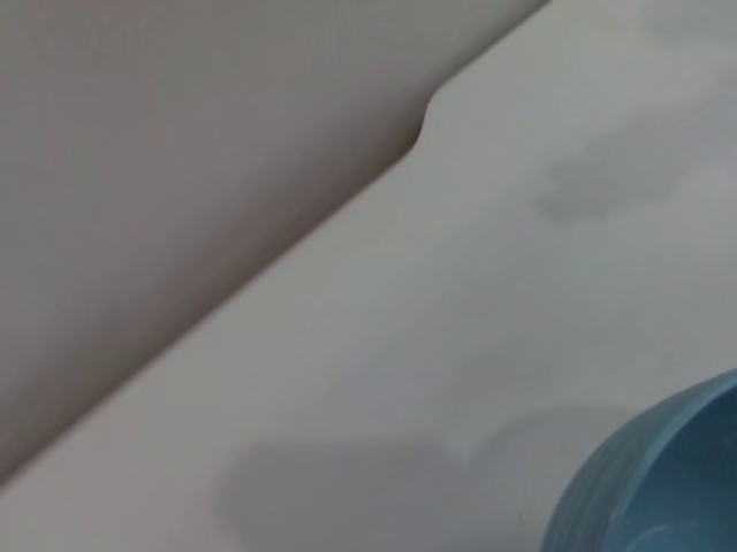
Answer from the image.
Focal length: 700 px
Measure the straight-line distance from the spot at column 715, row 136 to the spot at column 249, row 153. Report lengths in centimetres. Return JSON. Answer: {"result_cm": 26.5}
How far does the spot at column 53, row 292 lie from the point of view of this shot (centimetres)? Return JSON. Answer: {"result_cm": 32.4}
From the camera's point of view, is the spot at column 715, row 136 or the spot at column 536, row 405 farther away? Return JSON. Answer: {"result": "spot at column 715, row 136"}
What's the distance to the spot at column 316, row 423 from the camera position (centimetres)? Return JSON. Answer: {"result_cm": 33.0}
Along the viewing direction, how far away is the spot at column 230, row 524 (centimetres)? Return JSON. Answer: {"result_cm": 30.7}
